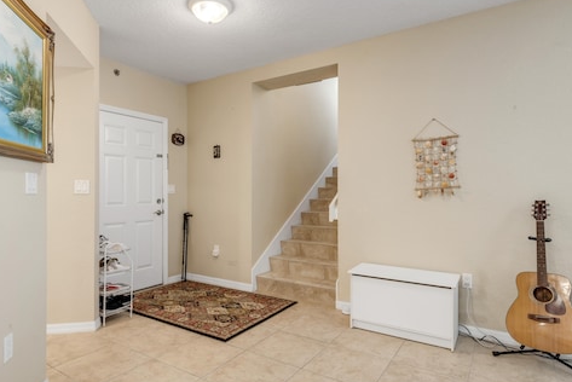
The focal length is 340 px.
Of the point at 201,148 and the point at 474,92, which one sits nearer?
the point at 474,92

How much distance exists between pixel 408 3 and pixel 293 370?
278 cm

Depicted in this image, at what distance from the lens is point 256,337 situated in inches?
109

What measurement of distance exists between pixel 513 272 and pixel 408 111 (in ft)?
4.98

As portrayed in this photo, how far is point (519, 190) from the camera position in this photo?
2.69m

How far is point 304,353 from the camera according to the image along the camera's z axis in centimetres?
252

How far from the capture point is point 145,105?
3988 mm

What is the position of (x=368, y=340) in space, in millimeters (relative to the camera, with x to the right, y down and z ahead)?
(642, 1183, 2767)

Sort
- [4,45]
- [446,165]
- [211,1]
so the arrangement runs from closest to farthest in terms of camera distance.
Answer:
[4,45] → [211,1] → [446,165]

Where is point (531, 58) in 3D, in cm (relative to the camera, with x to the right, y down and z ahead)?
(181, -98, 266)

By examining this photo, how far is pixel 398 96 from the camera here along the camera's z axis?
3149 mm

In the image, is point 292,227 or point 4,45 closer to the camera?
point 4,45

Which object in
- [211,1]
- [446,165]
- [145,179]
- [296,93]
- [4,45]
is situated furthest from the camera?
[296,93]

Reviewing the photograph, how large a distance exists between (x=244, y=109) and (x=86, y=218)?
213cm

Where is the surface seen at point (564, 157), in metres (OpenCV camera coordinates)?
(1.97, -0.24, 2.56)

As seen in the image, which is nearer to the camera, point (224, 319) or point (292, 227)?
point (224, 319)

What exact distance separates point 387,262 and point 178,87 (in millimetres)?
3344

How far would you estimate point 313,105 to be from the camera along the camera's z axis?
5241mm

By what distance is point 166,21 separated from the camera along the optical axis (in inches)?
111

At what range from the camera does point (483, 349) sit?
2.64m

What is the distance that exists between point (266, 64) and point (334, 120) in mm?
2256

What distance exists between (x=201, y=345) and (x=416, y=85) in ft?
9.20

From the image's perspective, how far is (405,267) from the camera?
3.10 metres
